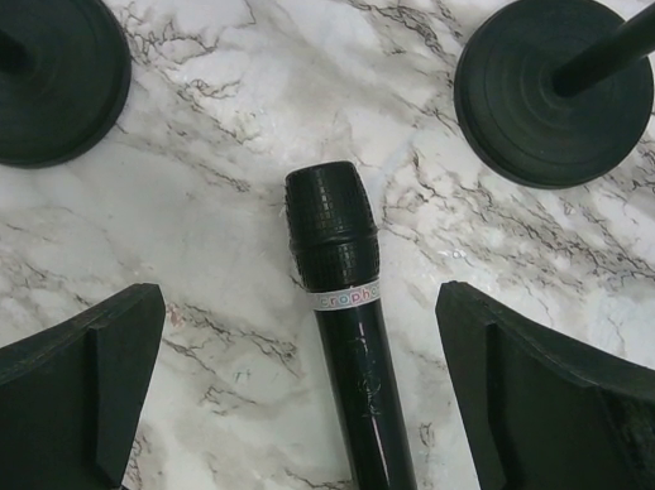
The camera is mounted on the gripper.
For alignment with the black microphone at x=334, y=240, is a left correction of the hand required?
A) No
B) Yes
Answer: A
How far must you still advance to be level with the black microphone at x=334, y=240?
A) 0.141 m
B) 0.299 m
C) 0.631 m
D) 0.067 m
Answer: D
